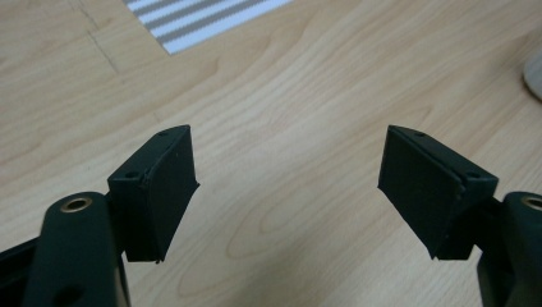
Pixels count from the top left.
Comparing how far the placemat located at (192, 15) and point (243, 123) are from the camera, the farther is the placemat located at (192, 15).
